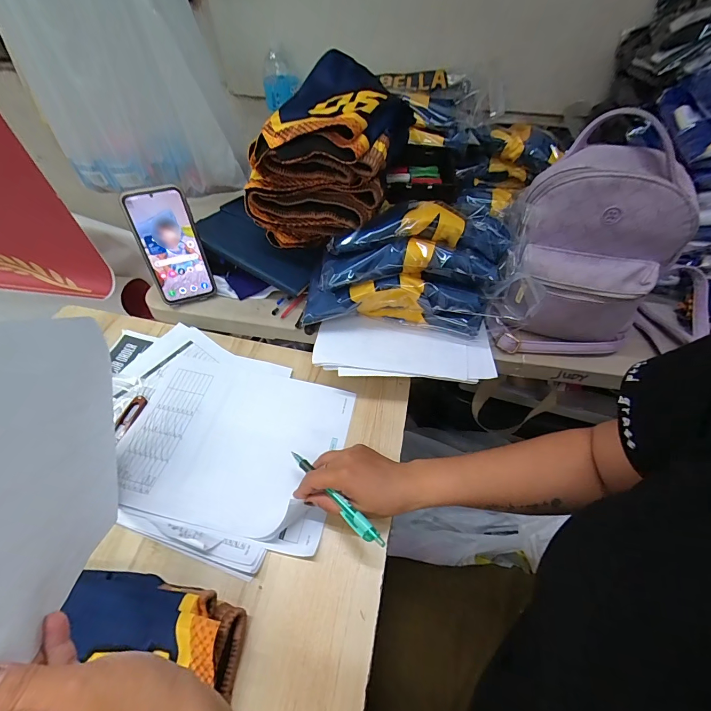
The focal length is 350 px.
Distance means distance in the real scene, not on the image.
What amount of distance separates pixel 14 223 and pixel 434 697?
131.3 cm

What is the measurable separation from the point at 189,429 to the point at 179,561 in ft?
0.510

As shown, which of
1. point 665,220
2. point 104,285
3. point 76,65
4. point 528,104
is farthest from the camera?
point 104,285

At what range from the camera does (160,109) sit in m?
0.520

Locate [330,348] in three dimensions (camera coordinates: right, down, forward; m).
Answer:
(-0.037, -0.010, 0.509)

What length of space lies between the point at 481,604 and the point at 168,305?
1.944ft

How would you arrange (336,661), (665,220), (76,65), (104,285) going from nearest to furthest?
(336,661), (665,220), (76,65), (104,285)

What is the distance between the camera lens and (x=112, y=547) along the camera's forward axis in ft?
1.280

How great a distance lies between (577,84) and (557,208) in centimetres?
69.1

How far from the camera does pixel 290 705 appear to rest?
321 mm

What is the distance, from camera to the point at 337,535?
0.407 m

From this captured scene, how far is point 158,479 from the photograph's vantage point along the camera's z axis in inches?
16.83

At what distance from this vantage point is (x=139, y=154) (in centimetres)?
56.4

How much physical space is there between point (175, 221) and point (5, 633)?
1.537 feet

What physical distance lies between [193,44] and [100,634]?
0.711 meters

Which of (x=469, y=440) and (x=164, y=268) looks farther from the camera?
(x=469, y=440)

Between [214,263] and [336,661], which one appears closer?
[336,661]

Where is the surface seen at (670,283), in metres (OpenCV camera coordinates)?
(0.502, -0.115, 0.564)

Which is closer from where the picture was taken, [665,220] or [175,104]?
[665,220]

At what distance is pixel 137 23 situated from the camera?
44.8 cm

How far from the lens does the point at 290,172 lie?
47.6 centimetres

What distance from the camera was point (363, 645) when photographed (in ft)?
1.148

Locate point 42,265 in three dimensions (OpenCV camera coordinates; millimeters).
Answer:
(-895, -259, 1012)
